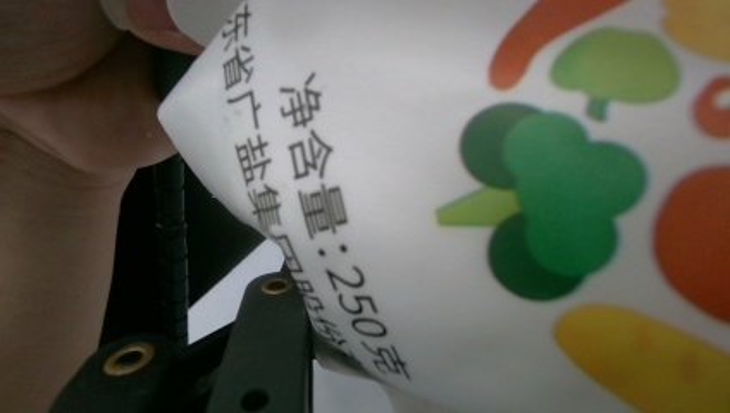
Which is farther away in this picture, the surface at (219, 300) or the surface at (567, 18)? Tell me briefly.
The surface at (219, 300) is farther.

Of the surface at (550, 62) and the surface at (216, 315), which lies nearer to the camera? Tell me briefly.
The surface at (550, 62) is closer.

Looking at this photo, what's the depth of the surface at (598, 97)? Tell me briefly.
It's about 0.043 meters away.

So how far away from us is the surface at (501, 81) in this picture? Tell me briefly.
It's about 0.047 meters away.

